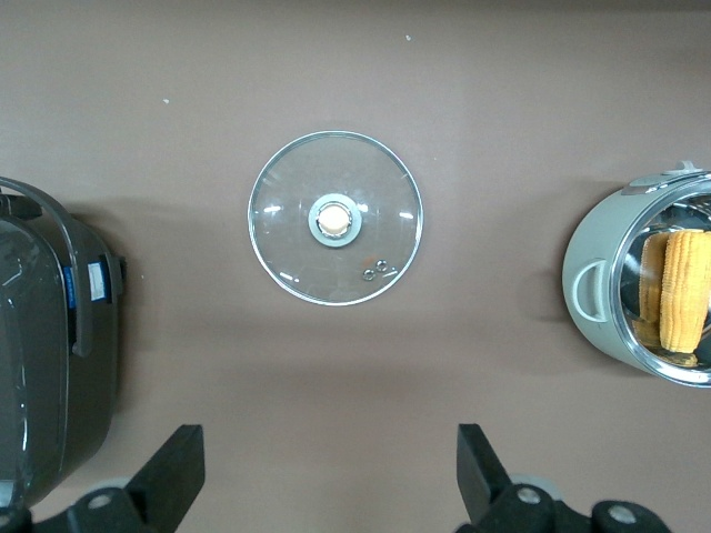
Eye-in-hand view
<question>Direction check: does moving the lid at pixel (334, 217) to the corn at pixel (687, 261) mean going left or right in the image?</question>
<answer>Right.</answer>
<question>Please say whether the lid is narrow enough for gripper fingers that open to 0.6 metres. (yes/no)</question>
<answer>Yes.</answer>
